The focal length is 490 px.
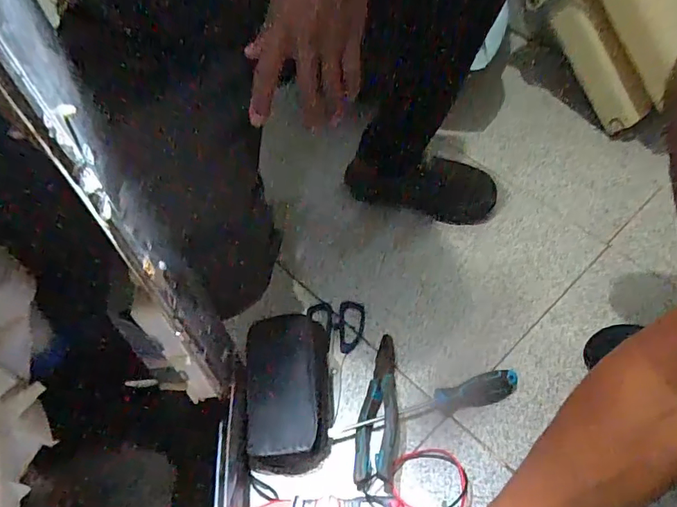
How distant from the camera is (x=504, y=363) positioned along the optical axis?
0.644 metres

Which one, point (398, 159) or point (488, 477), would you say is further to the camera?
point (398, 159)

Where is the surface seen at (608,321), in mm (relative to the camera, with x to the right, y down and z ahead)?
(402, 100, 681)

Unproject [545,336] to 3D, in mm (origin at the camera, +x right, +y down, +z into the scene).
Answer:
(300, 119, 670)

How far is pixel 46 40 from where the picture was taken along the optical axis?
28.5 cm

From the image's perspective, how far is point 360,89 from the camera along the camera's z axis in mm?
683

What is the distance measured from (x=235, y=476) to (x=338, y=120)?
509 mm

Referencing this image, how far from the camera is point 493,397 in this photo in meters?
0.603

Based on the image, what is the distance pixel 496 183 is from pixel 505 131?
0.155m

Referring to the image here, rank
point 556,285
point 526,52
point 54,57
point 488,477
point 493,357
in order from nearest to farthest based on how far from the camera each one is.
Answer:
point 54,57 → point 488,477 → point 493,357 → point 556,285 → point 526,52

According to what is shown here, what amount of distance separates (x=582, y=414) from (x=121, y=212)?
34.6 cm

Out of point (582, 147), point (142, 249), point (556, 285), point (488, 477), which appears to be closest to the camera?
point (142, 249)

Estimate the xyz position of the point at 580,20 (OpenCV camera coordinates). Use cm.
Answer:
(46.0, -44.0, 93.1)

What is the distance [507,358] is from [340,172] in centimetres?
39.5

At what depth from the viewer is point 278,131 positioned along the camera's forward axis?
2.562ft

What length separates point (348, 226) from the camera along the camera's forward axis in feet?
2.755

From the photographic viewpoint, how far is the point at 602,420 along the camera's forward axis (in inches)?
12.74

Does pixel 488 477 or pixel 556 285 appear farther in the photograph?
pixel 556 285

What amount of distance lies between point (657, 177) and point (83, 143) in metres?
0.892

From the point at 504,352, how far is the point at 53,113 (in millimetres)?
575

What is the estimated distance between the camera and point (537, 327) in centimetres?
68.0

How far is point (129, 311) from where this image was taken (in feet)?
1.208

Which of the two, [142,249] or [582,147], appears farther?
[582,147]
